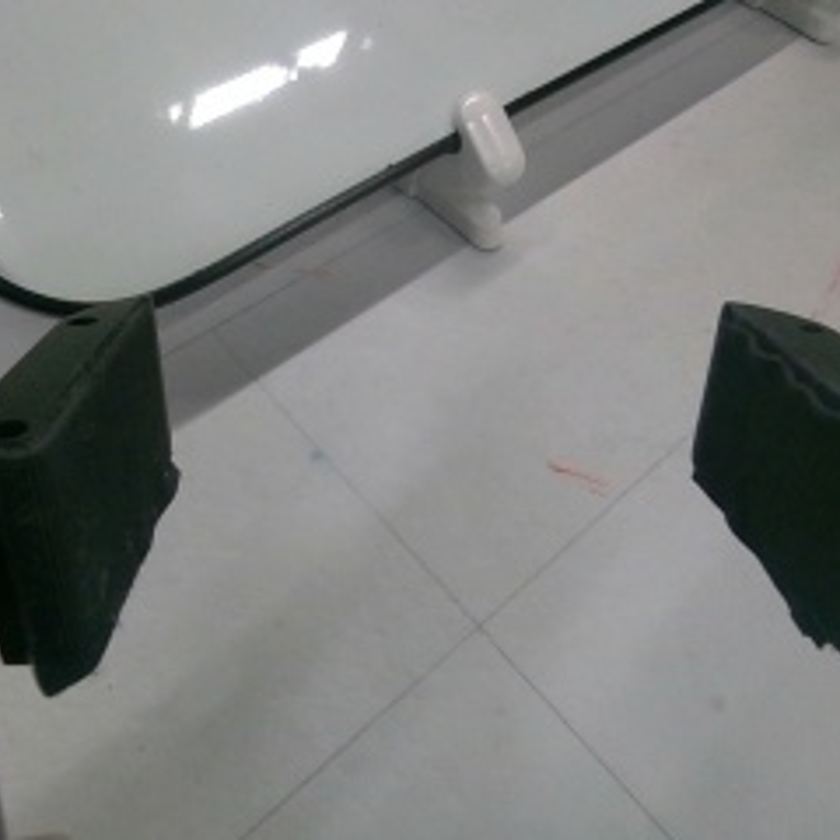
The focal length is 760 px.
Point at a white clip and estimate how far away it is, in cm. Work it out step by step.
Position in the image: (456, 183)
Edges: (449, 218), (513, 126)
Apparent size = sqrt((513 - 449)^2 + (218 - 126)^2) = 112 px
Real size ≈ 2.9 cm
Distance = focal length * real size / apparent size = 760 * 2.9 / 112 = 19.7 cm
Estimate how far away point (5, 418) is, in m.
0.077
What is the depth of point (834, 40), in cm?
27.2
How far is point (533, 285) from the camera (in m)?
0.200
